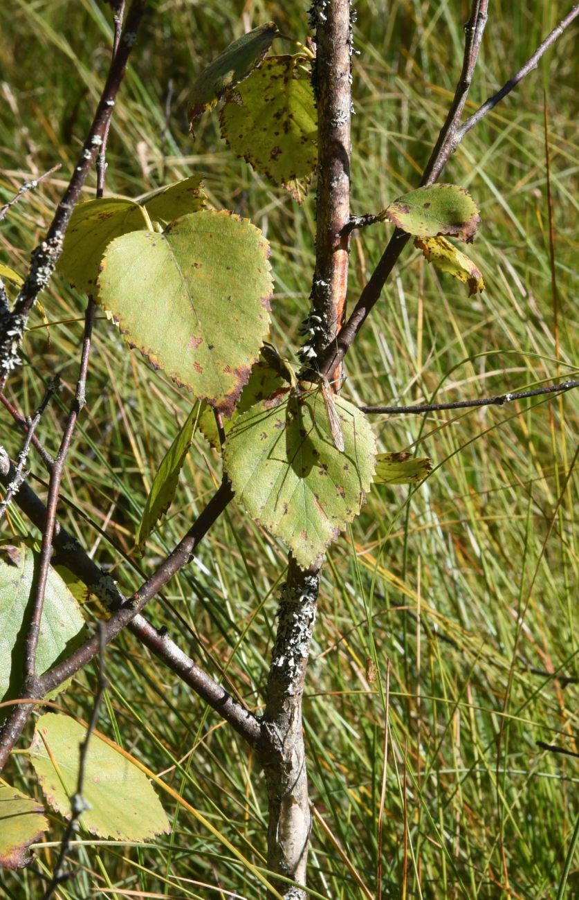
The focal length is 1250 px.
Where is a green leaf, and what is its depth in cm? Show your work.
Location: (192, 300)
Edges: (164, 233), (237, 397)
Span in pixels = sqrt((237 - 164)**2 + (397 - 233)**2) = 180 px
Real span ~ 4.2 cm
Distance = focal length * real span / span in pixels = 1250 * 4.2 / 180 = 29.2 cm
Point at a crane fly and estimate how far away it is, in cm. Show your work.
Location: (332, 415)
Edges: (323, 378), (341, 452)
Span in pixels = sqrt((341 - 323)**2 + (452 - 378)**2) = 76 px
Real span ~ 1.9 cm
Distance = focal length * real span / span in pixels = 1250 * 1.9 / 76 = 31.2 cm
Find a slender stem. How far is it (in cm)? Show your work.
Location: (51, 510)
Edges: (21, 694), (92, 302)
Span in pixels = sqrt((92 - 21)**2 + (694 - 302)**2) = 398 px
Real span ~ 9.8 cm
Distance = focal length * real span / span in pixels = 1250 * 9.8 / 398 = 30.8 cm
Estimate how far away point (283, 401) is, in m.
0.324
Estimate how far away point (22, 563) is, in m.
0.318
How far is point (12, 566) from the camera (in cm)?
31.7
